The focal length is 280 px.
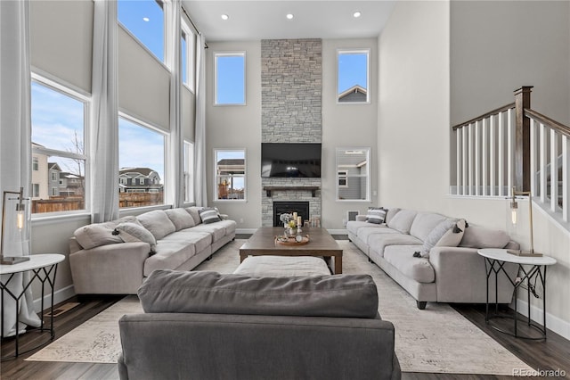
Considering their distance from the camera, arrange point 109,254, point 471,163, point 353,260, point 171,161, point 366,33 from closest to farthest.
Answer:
point 109,254, point 471,163, point 353,260, point 171,161, point 366,33

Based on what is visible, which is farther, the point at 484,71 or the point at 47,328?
the point at 484,71

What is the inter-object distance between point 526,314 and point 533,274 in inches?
19.8

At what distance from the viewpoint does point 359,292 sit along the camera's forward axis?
104 centimetres

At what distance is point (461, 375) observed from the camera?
5.99 feet

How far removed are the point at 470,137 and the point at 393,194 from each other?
2888 mm

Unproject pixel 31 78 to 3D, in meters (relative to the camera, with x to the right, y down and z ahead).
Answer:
(-2.52, -1.11, 2.82)

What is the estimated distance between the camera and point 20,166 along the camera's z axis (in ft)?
7.93

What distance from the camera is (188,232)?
4.64 metres

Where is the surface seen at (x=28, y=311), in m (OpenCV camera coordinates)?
(-2.16, 1.02, 2.38)

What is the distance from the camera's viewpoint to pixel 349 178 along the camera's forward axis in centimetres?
767

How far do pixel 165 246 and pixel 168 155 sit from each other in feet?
9.18

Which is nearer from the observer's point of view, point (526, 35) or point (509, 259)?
point (509, 259)

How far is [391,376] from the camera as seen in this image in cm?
99

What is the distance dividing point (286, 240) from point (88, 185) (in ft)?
8.50

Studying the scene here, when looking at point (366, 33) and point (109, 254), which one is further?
point (366, 33)

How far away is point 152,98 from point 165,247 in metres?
2.99

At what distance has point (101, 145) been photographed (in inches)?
140

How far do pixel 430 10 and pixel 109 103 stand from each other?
199 inches

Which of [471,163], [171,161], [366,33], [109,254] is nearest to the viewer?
[109,254]

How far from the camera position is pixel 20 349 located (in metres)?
2.10

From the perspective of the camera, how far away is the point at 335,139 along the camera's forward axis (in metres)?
7.59

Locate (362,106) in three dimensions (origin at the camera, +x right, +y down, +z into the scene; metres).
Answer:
(2.09, -2.23, 7.59)
